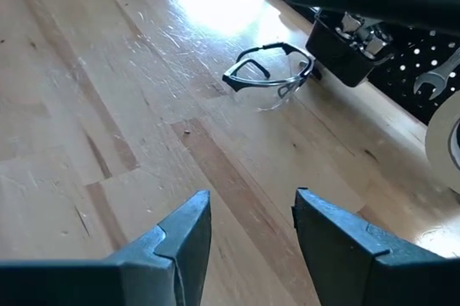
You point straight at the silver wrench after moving 21.0 centimetres right and 3.1 centimetres up.
